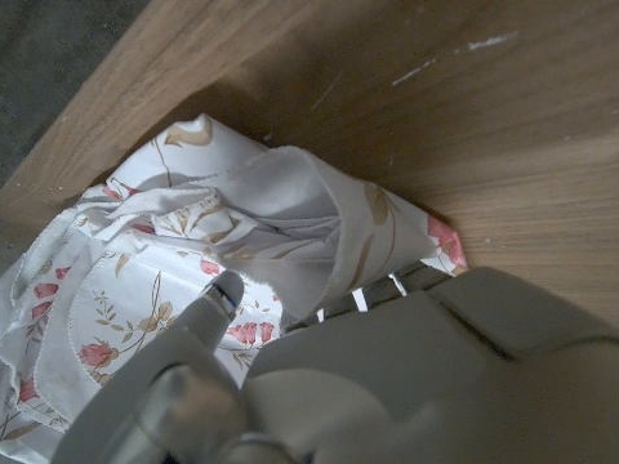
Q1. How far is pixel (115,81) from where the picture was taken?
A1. Roughly 14.7 centimeters

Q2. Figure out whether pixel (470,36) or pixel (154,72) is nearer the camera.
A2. Pixel (470,36)

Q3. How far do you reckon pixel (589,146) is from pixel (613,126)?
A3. Roughly 0.9 centimeters

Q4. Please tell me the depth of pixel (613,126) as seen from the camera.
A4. Roughly 11.2 centimeters

